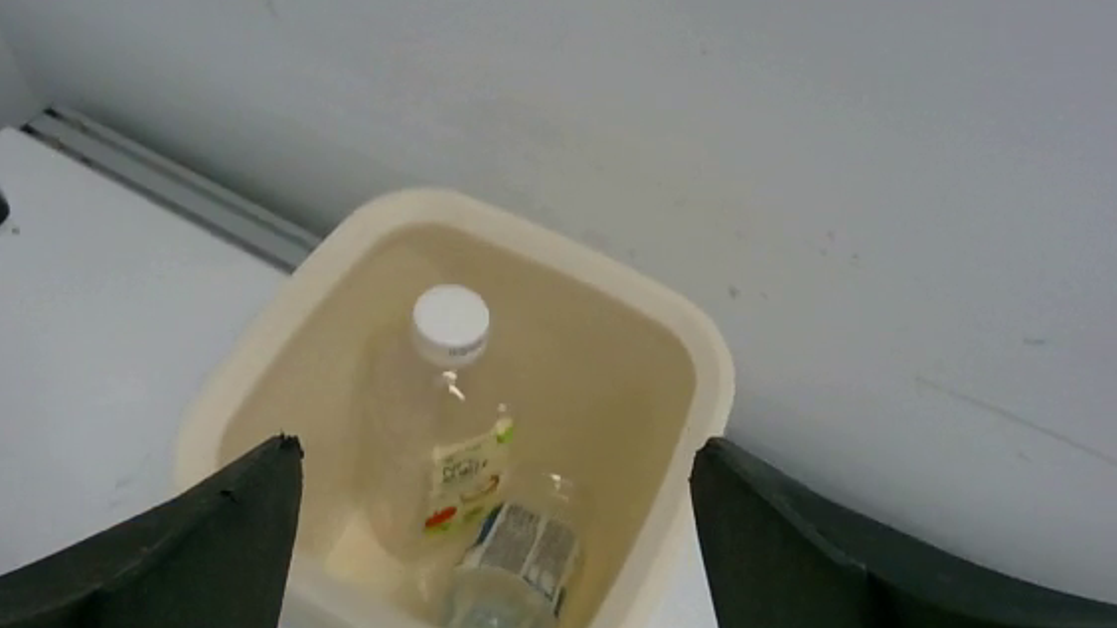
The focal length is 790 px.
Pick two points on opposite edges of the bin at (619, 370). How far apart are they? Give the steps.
Real span ~ 20.5 cm
Opposite edges: (242, 337), (670, 569)
Span in the image = sqrt((670 - 242)**2 + (569 - 337)**2) = 487 px
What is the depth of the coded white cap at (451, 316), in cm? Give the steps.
Real span ~ 4.3 cm
Opposite edges: (451, 285), (451, 366)
Span in the image = 366 - 285 = 81 px
Distance = focal length * real span / span in the image = 790 * 4.3 / 81 = 41.9 cm
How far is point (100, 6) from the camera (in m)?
0.663
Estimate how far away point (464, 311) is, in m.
0.397
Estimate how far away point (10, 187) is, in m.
0.705
